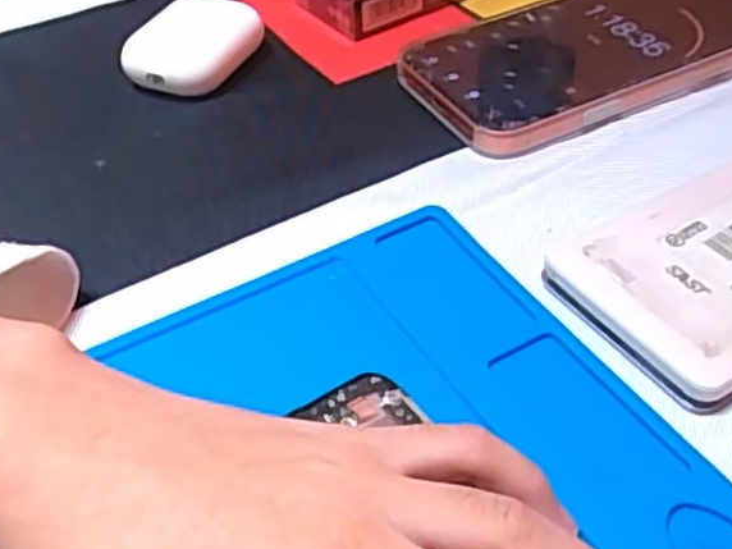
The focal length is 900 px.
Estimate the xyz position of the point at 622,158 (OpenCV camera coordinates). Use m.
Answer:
(0.097, -0.044, 0.339)

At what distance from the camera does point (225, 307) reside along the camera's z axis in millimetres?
286

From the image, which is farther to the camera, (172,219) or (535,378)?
(172,219)

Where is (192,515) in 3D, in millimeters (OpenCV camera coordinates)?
(-37, 51, 192)

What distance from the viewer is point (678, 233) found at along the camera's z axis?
0.952ft

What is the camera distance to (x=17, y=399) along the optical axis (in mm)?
207

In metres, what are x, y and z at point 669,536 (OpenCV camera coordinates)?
(0.076, 0.066, 0.226)

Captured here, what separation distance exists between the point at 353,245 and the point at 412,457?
106 mm

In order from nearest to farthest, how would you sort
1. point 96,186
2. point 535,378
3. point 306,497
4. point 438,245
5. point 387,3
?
point 306,497
point 535,378
point 438,245
point 96,186
point 387,3

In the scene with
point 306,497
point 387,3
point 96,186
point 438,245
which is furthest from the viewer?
point 387,3

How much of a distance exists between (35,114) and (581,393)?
0.26 m

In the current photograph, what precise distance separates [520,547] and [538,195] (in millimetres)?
162

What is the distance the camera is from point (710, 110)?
36.2 cm

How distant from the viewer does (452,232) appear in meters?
0.31

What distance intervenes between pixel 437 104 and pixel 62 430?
0.21 metres

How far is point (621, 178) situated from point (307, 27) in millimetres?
176

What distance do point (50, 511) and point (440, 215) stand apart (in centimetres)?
16.7

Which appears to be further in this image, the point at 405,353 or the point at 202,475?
the point at 405,353

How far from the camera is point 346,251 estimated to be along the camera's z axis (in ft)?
0.99

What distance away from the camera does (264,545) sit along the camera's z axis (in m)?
0.18

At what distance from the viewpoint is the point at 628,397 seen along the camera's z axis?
25.5 cm

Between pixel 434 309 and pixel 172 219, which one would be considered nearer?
pixel 434 309

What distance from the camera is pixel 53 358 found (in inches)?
8.63
